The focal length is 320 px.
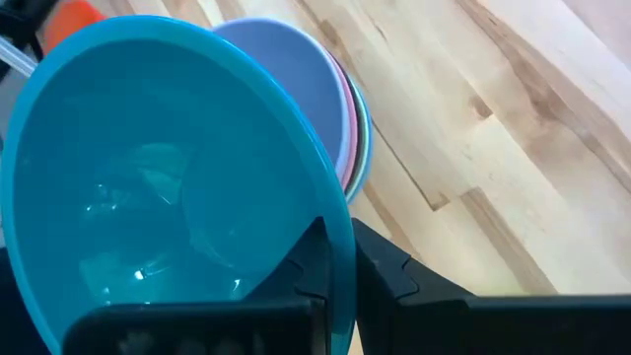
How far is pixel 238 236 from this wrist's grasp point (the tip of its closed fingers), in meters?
0.062

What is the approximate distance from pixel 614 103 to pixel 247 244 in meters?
0.286

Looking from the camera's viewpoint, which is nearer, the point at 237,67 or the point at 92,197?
the point at 237,67

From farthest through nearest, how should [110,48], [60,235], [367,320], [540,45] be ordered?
[540,45]
[60,235]
[110,48]
[367,320]

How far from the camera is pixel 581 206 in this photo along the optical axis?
0.247 metres

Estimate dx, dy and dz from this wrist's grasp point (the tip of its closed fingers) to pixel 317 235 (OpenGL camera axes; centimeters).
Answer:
(-1.0, 0.3, 2.1)

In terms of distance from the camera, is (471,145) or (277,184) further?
(471,145)

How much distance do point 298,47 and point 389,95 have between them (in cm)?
14.0

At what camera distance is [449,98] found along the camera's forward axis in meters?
0.285

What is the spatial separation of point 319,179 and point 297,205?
36mm

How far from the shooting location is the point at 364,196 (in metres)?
0.312

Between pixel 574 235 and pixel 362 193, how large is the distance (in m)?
0.172

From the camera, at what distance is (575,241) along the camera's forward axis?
248 mm

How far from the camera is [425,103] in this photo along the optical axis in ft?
0.959

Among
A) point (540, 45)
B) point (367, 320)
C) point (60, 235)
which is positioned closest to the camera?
point (367, 320)

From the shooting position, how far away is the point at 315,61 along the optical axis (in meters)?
0.186

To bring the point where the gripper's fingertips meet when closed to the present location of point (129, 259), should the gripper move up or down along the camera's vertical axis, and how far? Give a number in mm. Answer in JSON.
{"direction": "down", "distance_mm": 23}

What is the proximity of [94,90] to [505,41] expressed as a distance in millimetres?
296

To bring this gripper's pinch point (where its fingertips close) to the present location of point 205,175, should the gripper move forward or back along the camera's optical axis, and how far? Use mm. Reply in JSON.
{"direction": "forward", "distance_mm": 39}

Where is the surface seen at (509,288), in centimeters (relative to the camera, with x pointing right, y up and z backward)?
(16.2, -9.2, -26.5)

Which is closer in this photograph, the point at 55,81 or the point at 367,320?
the point at 367,320

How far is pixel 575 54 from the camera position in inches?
9.81

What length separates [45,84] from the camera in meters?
0.125

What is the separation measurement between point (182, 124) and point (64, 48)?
0.159 ft

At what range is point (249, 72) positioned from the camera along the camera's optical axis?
0.093 m

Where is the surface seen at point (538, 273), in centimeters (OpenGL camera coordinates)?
(18.1, -7.8, -25.7)

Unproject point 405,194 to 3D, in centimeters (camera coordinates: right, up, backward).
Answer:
(8.4, -1.6, -29.8)
